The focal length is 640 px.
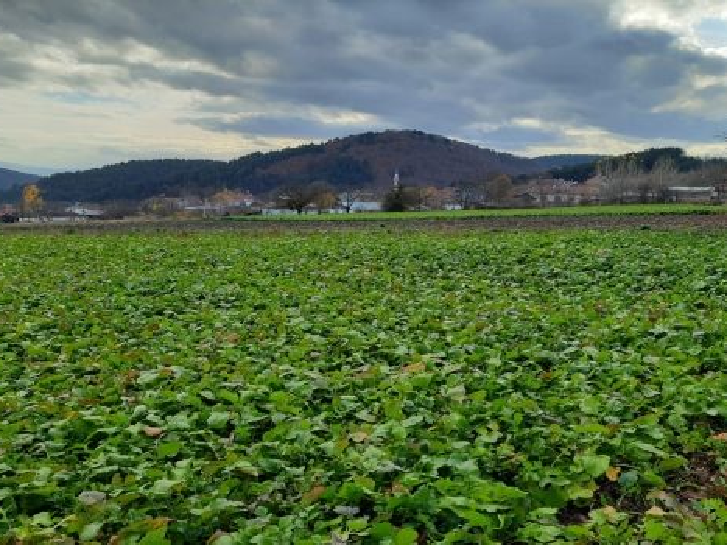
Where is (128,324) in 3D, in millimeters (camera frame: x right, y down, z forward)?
(-3677, 817, 10165)

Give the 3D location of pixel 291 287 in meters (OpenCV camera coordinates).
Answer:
(-1.48, 0.31, 13.41)

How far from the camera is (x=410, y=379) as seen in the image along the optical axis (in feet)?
21.3

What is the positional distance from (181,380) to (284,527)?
11.0ft

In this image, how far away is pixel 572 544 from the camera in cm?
361

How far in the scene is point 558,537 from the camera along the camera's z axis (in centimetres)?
377

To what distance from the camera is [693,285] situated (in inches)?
465

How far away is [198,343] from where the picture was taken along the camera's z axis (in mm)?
8822

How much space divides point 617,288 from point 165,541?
10751 millimetres

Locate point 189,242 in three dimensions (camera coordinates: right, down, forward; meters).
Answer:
(-7.48, -1.30, 27.83)

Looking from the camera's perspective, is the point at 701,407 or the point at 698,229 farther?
the point at 698,229

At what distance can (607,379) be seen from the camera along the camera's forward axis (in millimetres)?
6400

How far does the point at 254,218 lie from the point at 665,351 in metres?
53.9

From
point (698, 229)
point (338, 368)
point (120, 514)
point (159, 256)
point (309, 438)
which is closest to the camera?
point (120, 514)

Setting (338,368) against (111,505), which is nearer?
(111,505)

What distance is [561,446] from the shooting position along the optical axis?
194 inches

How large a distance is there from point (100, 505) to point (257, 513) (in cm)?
96

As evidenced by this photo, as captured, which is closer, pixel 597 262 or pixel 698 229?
pixel 597 262

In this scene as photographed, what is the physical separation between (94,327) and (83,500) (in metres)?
6.13

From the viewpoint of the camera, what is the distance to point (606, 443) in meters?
4.90

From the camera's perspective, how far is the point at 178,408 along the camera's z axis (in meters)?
5.88

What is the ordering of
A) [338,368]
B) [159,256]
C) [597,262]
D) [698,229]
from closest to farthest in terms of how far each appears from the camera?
[338,368] → [597,262] → [159,256] → [698,229]

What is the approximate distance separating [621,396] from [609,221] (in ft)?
113
